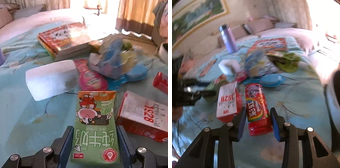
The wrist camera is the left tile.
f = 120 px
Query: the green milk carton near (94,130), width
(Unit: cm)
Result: 4.2 cm.
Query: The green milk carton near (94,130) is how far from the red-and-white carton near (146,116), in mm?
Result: 68 mm.
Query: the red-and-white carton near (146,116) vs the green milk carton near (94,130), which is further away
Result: The red-and-white carton.
